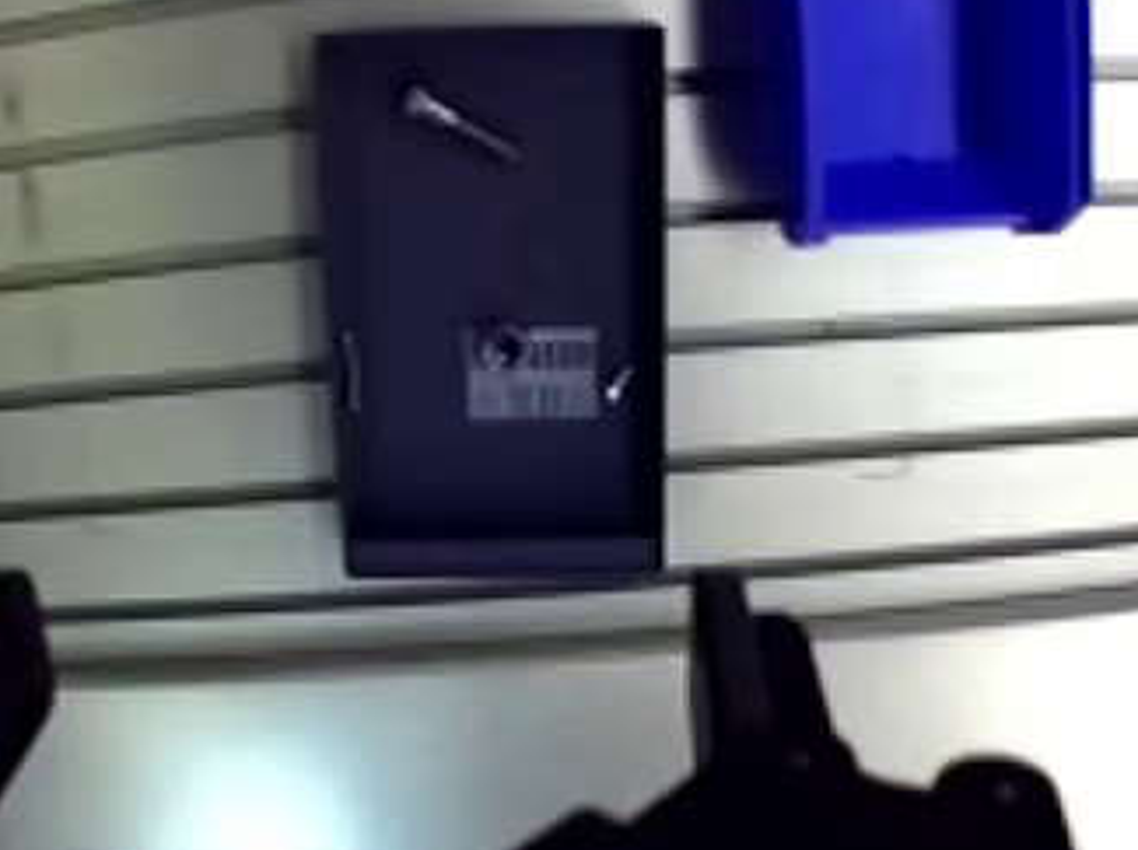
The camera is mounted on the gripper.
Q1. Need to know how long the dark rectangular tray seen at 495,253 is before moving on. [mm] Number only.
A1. 207

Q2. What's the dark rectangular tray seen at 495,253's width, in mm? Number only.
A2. 126

